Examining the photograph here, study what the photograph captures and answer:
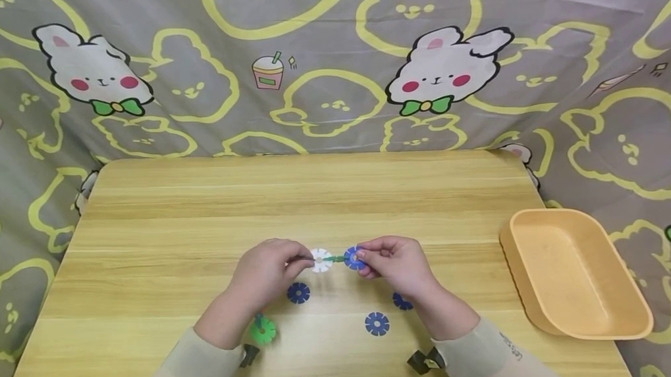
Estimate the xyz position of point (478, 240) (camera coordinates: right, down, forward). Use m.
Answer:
(0.283, 0.116, 0.632)

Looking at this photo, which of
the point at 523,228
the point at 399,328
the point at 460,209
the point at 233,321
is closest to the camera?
the point at 233,321

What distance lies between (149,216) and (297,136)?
14.86 inches

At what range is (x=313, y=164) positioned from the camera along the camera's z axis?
2.407 feet

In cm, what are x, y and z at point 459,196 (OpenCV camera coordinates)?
(27.1, 2.0, 70.1)

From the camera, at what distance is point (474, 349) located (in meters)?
0.381

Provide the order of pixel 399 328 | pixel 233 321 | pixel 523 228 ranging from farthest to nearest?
pixel 523 228 > pixel 399 328 > pixel 233 321

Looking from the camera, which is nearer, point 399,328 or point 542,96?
point 399,328

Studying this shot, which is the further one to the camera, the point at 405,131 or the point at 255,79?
the point at 405,131

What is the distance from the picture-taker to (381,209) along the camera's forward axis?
0.669m

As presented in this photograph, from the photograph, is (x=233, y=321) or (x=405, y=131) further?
(x=405, y=131)

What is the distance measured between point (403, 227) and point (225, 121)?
1.460 feet

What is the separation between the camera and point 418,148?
76.6 cm

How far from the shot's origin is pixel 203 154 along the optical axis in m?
0.719

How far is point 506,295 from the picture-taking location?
571 mm

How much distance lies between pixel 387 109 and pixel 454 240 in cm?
32.5

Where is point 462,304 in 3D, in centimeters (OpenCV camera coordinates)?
(16.5, 16.8, 40.8)

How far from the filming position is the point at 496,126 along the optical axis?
705 millimetres

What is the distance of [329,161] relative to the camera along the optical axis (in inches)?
29.12

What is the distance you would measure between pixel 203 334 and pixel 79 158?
1.839 ft

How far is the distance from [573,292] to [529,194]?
24.0 centimetres

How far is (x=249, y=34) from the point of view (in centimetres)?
47.7

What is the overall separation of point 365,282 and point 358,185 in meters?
0.239
